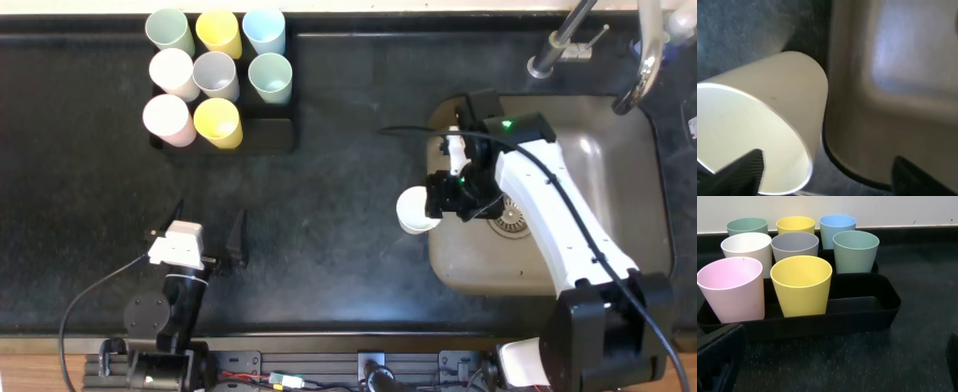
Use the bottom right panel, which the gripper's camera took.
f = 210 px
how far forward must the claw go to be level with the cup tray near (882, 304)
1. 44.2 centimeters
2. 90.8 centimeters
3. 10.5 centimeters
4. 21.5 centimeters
4
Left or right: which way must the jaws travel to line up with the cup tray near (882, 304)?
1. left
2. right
2
